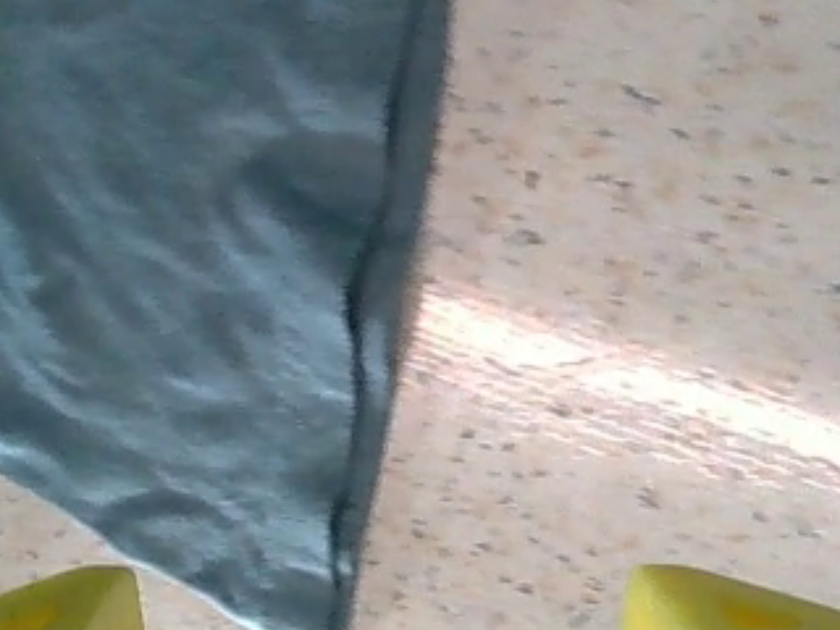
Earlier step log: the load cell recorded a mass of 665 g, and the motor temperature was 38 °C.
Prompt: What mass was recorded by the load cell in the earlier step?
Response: The load cell recorded a mass of 665 g.

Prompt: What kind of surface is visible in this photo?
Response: A shiny, speckled beige surface

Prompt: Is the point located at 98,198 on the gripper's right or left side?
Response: left

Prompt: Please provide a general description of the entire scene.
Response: A wrinkled, blue-grey piece of fabric with a raised edge lies on a speckled beige surface. A bright streak of reflected light crosses the surface to the right of the fabric. Two yellow gripper fingertips are visible at the bottom corners of the view.

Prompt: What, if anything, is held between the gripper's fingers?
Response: The gripper does not appear to be holding anything, as its fingers are spread apart.

